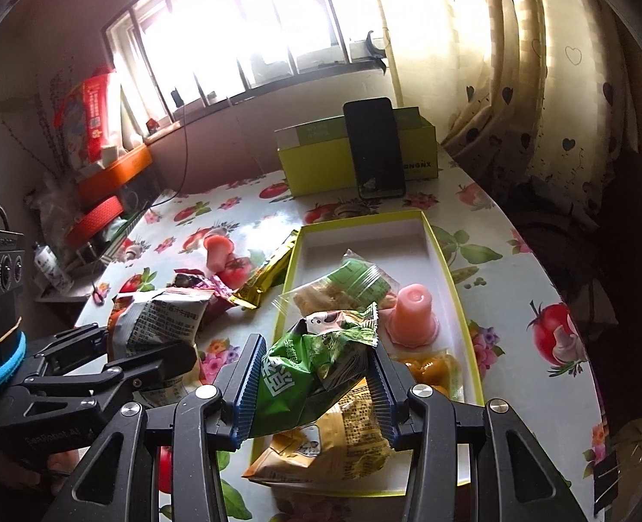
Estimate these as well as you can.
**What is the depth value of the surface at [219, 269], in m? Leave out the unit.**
0.355

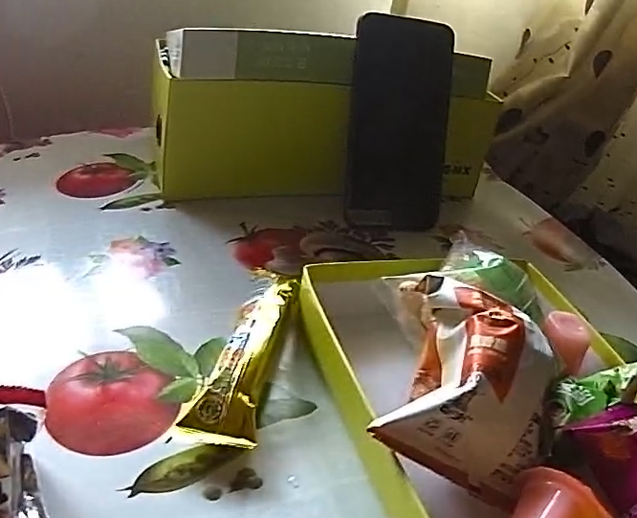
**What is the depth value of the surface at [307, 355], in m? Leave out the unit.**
0.303

